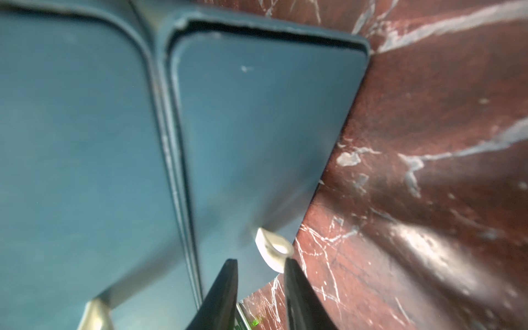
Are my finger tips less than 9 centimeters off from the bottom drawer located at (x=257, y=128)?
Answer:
Yes.
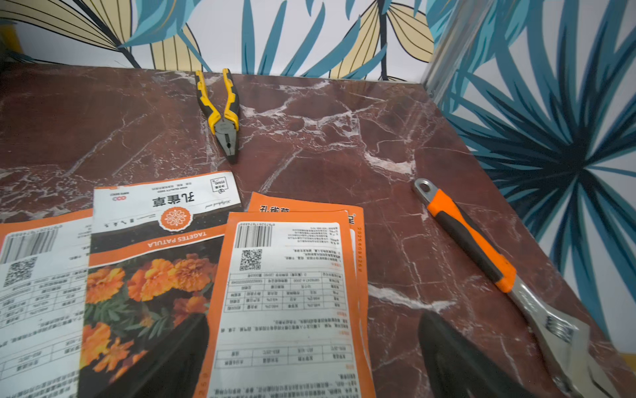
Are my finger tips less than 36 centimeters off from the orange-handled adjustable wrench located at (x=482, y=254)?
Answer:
Yes.
